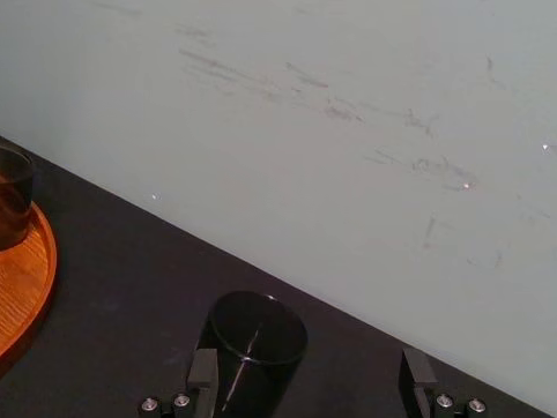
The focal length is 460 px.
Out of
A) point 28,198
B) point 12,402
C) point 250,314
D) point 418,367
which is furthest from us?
point 28,198

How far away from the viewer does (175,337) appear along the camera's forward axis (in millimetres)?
331

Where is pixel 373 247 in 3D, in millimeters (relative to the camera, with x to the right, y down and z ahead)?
(89, 36, 420)

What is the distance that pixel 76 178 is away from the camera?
0.49m

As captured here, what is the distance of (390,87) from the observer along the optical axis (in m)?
0.38

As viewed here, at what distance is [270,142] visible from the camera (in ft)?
1.38

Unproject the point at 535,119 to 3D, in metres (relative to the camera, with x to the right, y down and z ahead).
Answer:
(0.201, -0.070, 0.349)

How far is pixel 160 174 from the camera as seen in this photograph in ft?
1.54

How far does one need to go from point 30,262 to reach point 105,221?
9.9 cm

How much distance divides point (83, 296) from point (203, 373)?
0.21 meters

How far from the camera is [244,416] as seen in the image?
0.905 feet

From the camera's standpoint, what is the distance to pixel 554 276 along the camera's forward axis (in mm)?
379

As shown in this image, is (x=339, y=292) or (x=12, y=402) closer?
(x=12, y=402)

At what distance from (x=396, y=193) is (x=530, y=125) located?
4.63 inches

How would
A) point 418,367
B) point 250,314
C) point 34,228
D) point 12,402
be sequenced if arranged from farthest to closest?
point 34,228, point 250,314, point 12,402, point 418,367

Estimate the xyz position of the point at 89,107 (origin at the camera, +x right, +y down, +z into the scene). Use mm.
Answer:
(-193, -103, 474)

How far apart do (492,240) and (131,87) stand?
36.6cm

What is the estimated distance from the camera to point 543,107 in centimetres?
34.5

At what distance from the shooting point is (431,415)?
14.7cm

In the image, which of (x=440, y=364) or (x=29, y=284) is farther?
(x=440, y=364)

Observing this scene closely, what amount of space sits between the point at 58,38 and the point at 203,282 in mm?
286

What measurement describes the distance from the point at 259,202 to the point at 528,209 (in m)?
0.24

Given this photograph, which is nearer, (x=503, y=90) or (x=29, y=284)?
(x=29, y=284)
